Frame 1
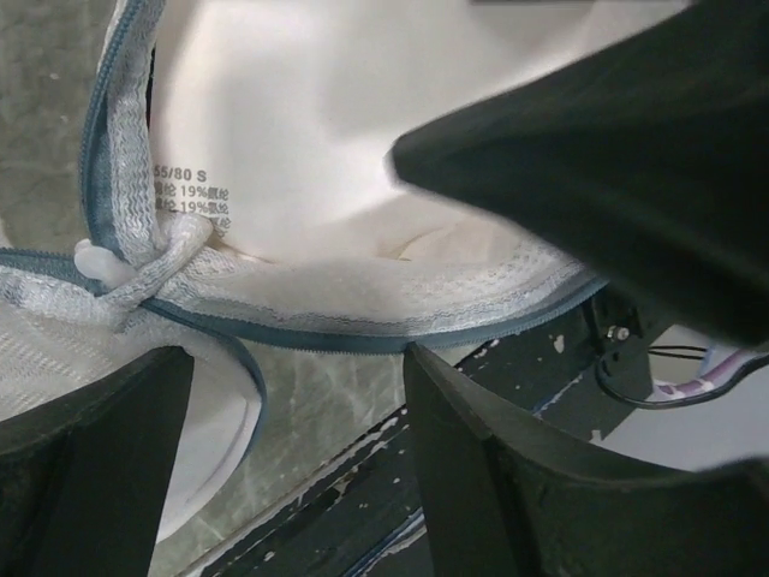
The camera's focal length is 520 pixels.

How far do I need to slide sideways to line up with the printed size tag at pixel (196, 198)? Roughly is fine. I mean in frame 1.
2 centimeters to the left
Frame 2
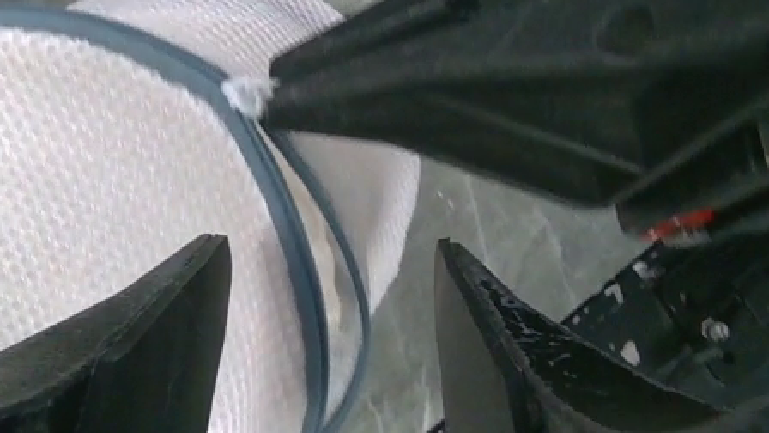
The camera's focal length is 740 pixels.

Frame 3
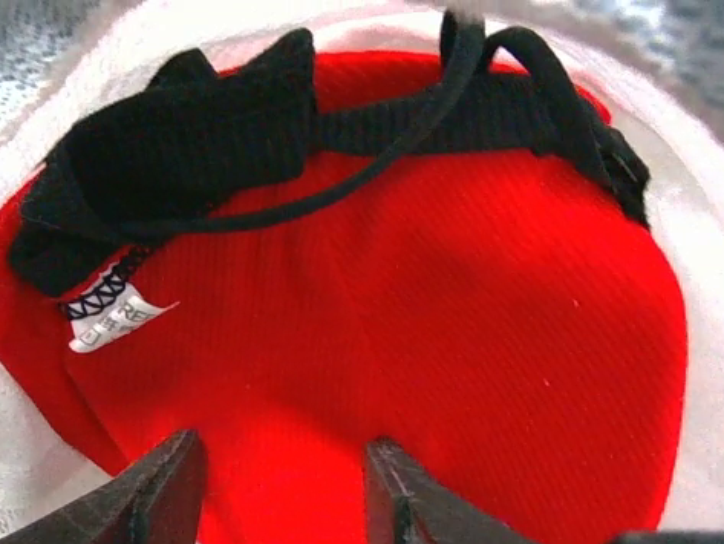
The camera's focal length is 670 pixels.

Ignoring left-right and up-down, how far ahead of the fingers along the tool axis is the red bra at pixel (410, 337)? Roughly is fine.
2 centimeters
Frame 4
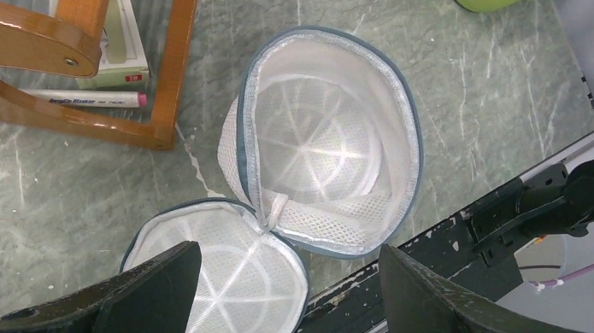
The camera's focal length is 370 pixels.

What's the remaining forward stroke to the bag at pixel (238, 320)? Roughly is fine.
4 centimeters
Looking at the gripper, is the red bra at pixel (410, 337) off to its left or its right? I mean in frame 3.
Right
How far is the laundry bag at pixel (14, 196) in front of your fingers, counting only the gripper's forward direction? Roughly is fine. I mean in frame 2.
3 centimeters
